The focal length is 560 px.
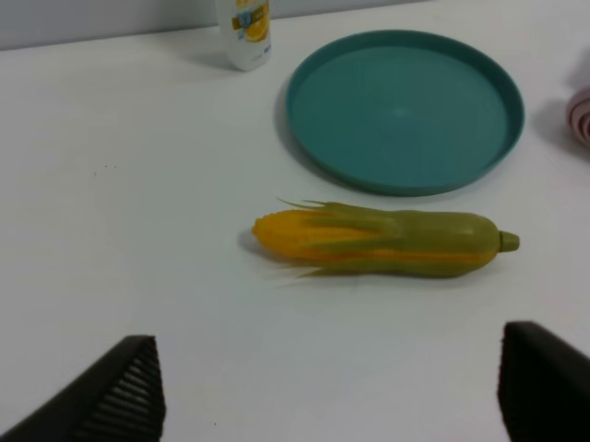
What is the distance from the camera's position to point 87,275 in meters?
0.454

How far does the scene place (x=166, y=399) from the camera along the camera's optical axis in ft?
1.260

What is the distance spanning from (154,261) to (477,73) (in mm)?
402

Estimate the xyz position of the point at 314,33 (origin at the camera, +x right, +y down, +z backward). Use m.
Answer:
(0.025, -0.223, -0.680)

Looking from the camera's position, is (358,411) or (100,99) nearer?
(358,411)

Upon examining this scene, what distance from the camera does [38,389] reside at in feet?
1.285

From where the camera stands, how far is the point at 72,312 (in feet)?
1.416

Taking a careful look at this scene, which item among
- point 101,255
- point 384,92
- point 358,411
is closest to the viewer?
point 358,411

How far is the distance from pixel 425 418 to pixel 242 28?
41.7 cm

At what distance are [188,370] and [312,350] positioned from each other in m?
0.090

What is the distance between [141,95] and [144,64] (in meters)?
0.056

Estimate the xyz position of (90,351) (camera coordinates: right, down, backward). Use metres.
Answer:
(-0.148, 0.097, -0.411)

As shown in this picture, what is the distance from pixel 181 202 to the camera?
0.505 m

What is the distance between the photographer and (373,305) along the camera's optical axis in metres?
0.431

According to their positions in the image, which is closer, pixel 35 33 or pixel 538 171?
pixel 538 171

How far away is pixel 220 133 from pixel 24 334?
0.849ft

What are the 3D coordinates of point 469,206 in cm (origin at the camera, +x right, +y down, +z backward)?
(15.4, -1.0, -49.6)

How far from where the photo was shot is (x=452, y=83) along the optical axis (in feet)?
1.995

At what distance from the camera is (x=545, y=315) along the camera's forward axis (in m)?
0.423

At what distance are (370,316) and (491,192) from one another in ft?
0.570

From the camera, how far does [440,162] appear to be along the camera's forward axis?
530 mm

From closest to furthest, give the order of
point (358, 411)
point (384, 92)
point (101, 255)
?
point (358, 411) → point (101, 255) → point (384, 92)

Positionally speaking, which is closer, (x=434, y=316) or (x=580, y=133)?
(x=434, y=316)
